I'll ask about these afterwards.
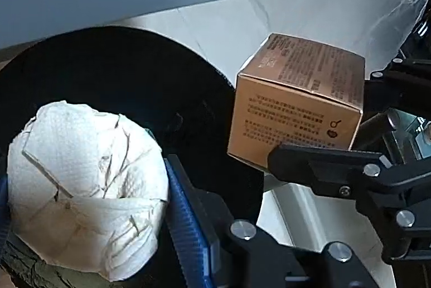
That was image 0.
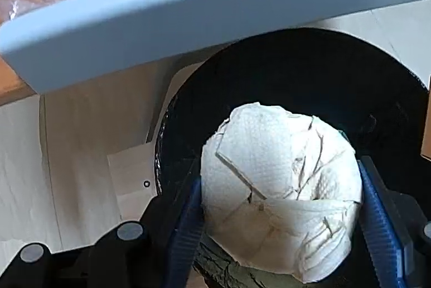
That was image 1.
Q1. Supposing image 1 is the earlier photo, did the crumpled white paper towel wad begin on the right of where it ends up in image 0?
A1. Yes.

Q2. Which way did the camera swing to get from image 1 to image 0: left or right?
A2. Right.

